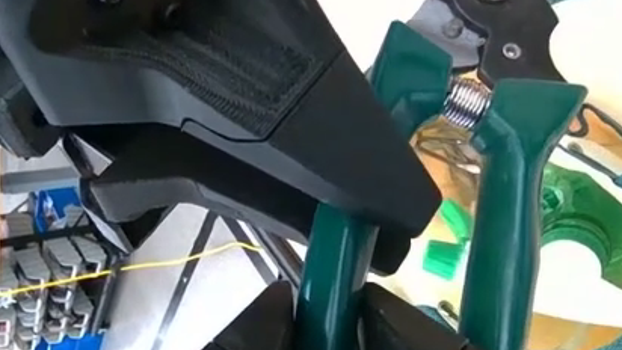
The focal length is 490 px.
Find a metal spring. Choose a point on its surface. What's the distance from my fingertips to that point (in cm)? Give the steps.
Where the fingertips would meet: at (327, 308), depth: about 11.0 cm
Metal spring: at (467, 100), depth: about 10.6 cm
Forward = object depth - fingertip depth = 10.6 - 11.0 = -0.4 cm
Right of the fingertips: about 3.0 cm
Down from the fingertips: about -4.6 cm
Straight-line distance = sqrt(forward^2 + right^2 + down^2) = sqrt((-0.4)^2 + 3.0^2 + (-4.6)^2) = 5.5 cm
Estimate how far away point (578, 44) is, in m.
0.304
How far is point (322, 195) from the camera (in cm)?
9.1
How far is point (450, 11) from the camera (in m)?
0.121
